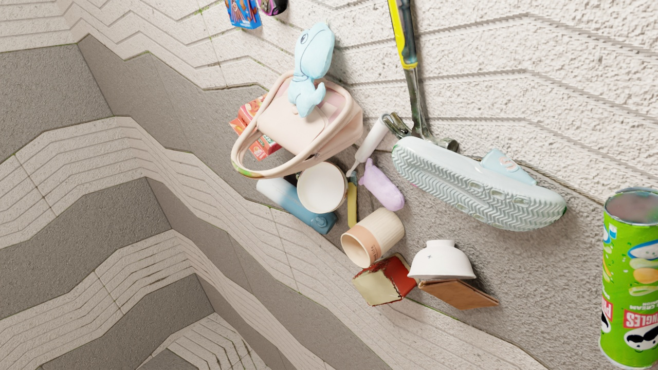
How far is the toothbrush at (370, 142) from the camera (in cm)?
88.5
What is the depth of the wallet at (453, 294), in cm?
86.9
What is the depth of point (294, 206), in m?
1.133
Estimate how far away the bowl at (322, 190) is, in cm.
102.5
